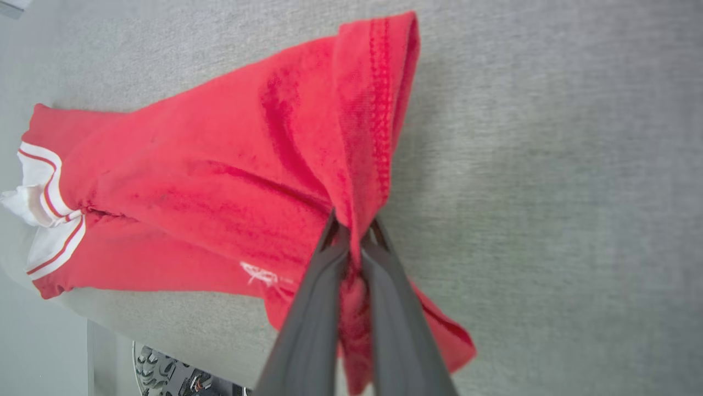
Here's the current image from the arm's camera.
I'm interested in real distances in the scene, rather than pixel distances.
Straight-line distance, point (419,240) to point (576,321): 0.071 metres.
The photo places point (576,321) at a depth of 0.107 metres.
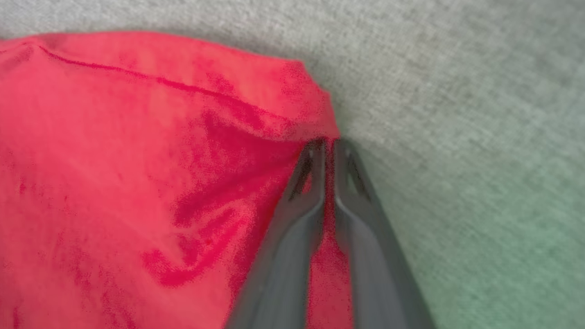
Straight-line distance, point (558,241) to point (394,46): 0.056 metres.
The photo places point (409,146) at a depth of 0.076 metres.
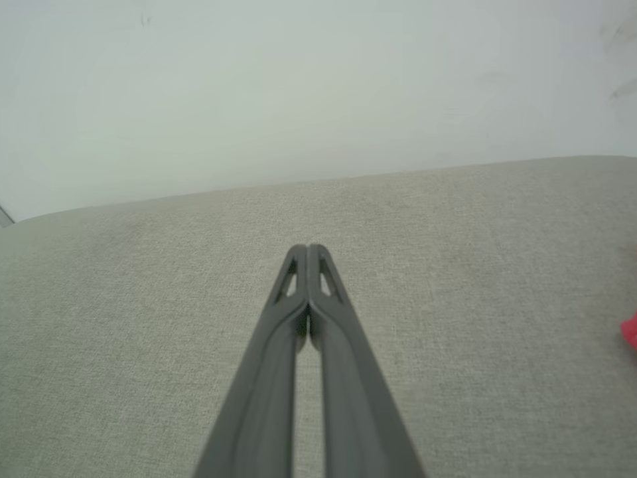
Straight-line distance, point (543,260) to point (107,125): 0.769 metres.
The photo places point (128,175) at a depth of 0.713 metres.
